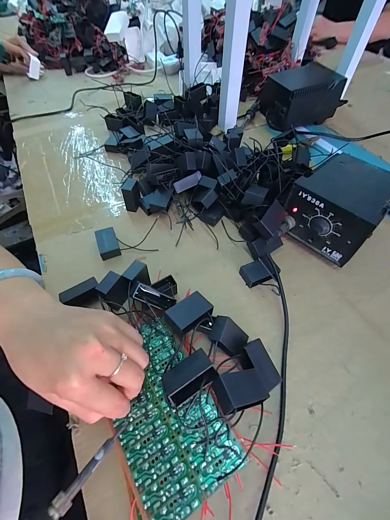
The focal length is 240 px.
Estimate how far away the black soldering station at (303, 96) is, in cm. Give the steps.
Edges: (258, 96), (341, 96)
True span ≈ 19.9 cm
Span in pixels = 341 - 258 = 83 px
Distance from the camera = focal length × true span / span in pixels = 240 × 19.9 / 83 = 57.5 cm
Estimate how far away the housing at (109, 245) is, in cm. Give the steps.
Edges: (103, 228), (112, 258)
True span ≈ 4.7 cm
Span in pixels = √((112 - 103)² + (258 - 228)²) = 31 px
Distance from the camera = focal length × true span / span in pixels = 240 × 4.7 / 31 = 36.4 cm
